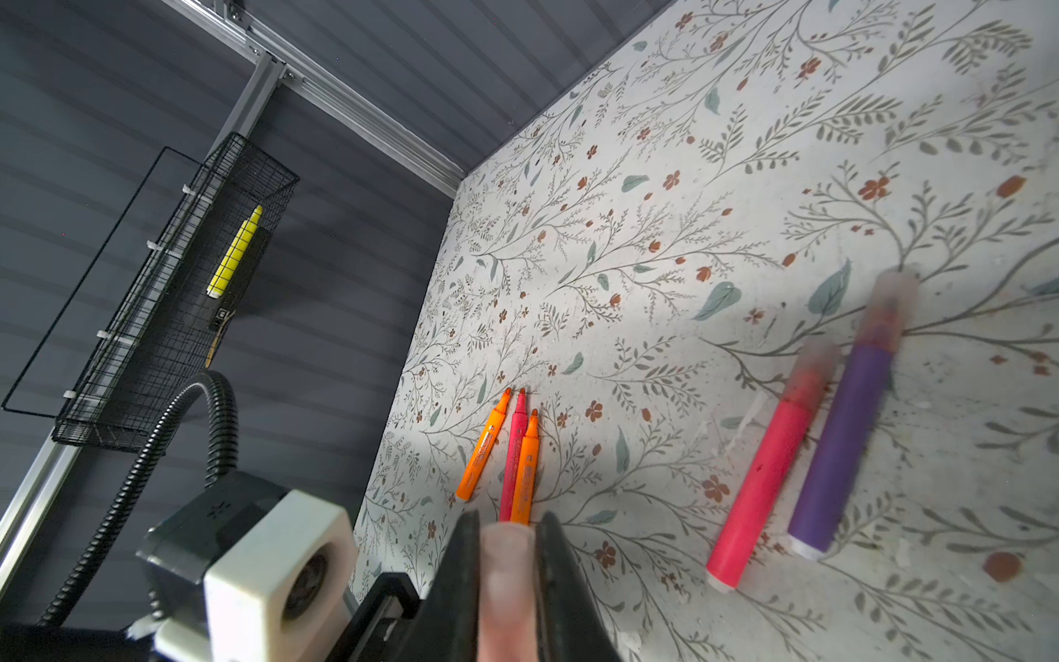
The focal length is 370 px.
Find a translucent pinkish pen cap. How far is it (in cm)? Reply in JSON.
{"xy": [508, 572], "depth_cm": 7.1}
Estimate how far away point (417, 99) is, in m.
0.69
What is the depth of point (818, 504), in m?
0.17
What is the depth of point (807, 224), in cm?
22.7
